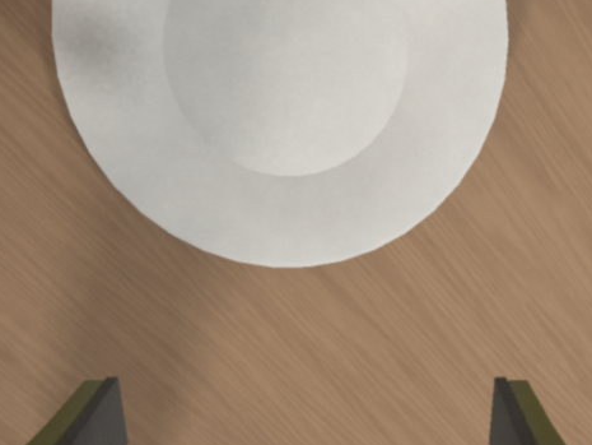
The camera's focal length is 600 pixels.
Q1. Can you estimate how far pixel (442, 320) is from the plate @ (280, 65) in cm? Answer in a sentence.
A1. The real-world distance between the plate @ (280, 65) and pixel (442, 320) is approximately 16.3 centimetres.

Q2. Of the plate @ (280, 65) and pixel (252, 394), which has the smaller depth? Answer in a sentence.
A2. Of the plate @ (280, 65) and pixel (252, 394), the one in front from the camera's view is the plate @ (280, 65).

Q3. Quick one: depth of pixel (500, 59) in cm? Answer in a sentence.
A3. Relative to the camera, pixel (500, 59) sits at a depth of 26.7 centimetres.

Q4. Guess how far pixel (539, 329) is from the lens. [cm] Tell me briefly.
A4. The camera sees pixel (539, 329) at a depth of 32.9 centimetres.

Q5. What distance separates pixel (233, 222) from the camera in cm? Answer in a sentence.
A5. Seen from the camera, pixel (233, 222) lies at a depth of 30.3 centimetres.

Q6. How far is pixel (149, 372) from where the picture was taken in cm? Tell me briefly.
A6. The image puts pixel (149, 372) at a depth of 34.8 centimetres.

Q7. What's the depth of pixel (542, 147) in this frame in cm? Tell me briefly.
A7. From the lens, pixel (542, 147) is about 29.8 centimetres away.

